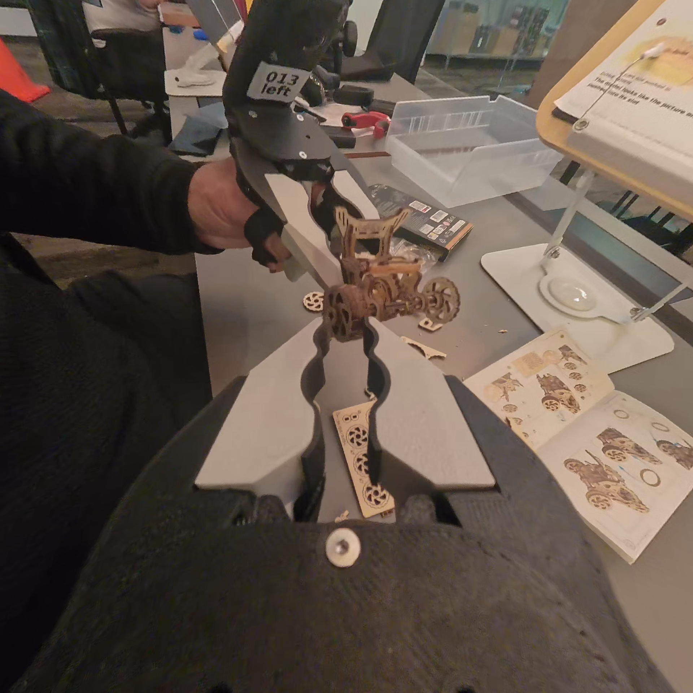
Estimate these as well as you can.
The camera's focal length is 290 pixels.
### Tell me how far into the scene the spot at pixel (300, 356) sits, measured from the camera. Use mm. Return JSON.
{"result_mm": 103}

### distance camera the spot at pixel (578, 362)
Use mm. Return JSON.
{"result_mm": 321}

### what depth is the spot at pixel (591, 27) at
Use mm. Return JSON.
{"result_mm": 2233}

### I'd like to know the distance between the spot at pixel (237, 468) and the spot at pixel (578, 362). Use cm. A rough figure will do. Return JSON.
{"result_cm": 38}

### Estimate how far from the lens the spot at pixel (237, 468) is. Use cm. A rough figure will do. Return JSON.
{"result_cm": 7}

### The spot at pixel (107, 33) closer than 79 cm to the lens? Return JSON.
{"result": false}

